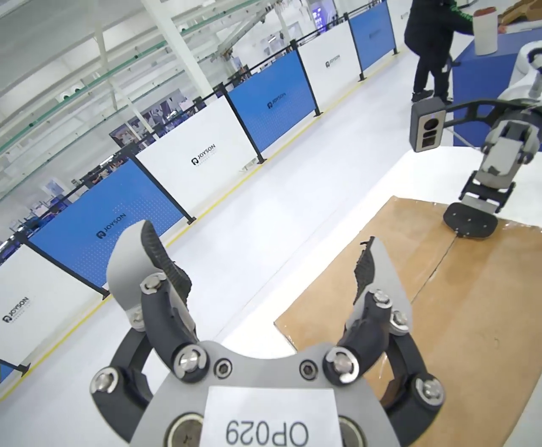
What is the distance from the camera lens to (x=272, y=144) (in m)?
3.31

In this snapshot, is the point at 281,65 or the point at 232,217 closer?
the point at 232,217

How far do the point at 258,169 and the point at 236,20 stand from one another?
5.88m

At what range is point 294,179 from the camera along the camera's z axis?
235.6 cm

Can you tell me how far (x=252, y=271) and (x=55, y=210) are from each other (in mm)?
2317

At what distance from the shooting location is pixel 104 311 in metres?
2.20

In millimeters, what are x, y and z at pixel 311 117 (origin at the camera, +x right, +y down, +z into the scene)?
(901, -2010, 3635)

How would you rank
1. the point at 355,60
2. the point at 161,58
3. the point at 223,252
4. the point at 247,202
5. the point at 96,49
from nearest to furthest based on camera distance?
the point at 223,252, the point at 247,202, the point at 355,60, the point at 96,49, the point at 161,58

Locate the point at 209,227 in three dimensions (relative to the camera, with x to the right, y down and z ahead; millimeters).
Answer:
(-640, 3, 2460)

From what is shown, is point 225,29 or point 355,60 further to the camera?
point 225,29

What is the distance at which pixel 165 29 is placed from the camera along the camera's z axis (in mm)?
2819

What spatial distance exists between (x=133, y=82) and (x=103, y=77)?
0.82 m

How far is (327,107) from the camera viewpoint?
3.75 meters

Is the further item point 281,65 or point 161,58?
point 161,58

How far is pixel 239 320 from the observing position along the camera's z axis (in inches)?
51.70

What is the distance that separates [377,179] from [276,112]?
86.80 inches

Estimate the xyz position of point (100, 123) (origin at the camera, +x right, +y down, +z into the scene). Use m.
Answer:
(-4.646, -2.990, 5.528)

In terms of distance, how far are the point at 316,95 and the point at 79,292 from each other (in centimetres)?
463.3

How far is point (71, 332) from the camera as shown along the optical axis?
2192 mm

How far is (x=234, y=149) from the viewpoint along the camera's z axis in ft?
9.60

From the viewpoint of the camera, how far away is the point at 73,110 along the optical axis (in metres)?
5.46

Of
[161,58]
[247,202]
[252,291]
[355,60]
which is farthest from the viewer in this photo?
[161,58]

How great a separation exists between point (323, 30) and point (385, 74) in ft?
4.74
